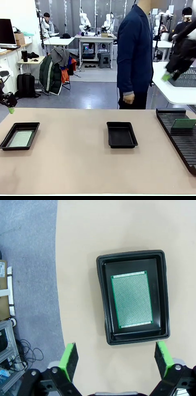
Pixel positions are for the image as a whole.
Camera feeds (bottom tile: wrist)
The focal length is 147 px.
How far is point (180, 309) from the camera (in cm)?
32.8
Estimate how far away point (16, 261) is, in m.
1.150
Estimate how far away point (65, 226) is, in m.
0.305
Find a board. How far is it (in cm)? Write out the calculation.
Position in the image: (132, 300)
Edges: (128, 273), (136, 325)
Size in the image = sqrt((136 - 128)**2 + (325 - 273)**2) = 53 px
True size ~ 11.9 cm
Depth = focal length * true size / size in the image = 147 * 11.9 / 53 = 33.0 cm
